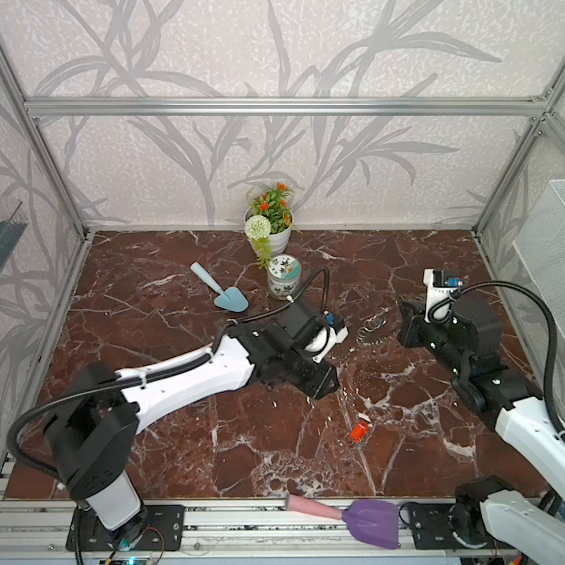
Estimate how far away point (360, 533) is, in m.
0.747
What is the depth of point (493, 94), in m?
0.975
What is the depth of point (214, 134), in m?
1.052
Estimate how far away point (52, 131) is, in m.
1.033
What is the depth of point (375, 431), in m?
0.866
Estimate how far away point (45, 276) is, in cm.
110.9
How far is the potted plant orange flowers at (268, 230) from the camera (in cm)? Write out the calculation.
Edge pixels: (268, 192), (268, 269)
True span: about 20.0 cm
Span in pixels = 269 - 192 = 77 px
Focal length: about 420 px
Distance from the camera = focal length * true span / span in pixels = 420 * 20.0 / 77 = 109.1 cm
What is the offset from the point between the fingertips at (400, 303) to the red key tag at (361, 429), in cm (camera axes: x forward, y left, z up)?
5.2, 6.3, -26.4
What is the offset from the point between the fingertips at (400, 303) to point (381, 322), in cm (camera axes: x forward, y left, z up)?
1.7, 3.2, -4.0
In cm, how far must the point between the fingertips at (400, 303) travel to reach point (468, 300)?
18.7
